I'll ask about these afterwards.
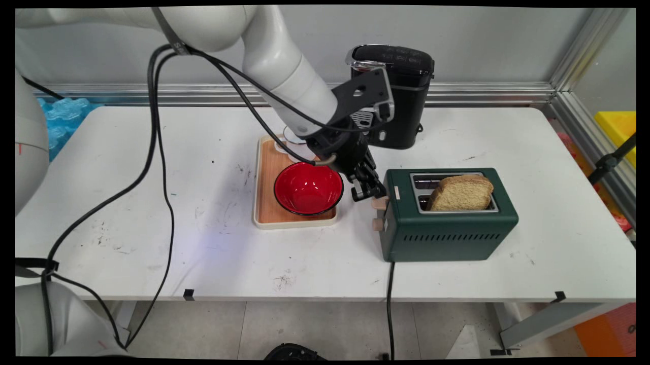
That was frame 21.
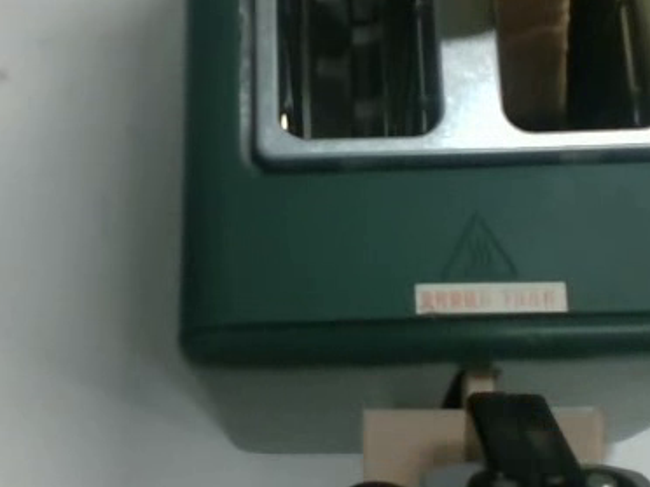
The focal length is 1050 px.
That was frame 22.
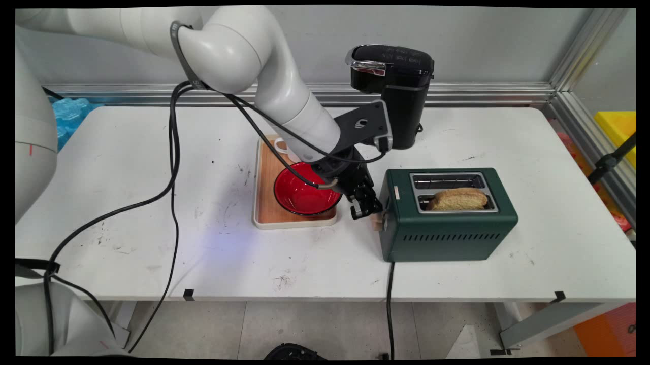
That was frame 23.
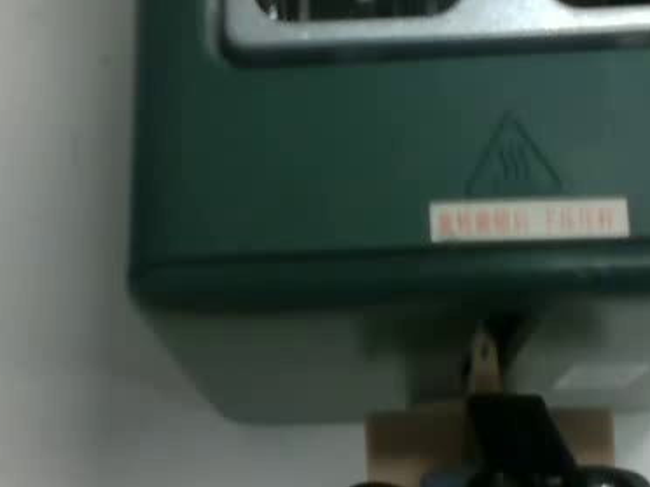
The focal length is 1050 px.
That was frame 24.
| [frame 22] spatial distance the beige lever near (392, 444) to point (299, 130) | 0.074 m |
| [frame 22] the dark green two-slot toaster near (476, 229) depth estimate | 0.217 m |
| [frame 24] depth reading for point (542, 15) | 0.174 m |
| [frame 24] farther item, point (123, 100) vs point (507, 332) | point (123, 100) |
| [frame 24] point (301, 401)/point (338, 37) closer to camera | point (338, 37) |
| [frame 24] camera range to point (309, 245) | 0.165 m |
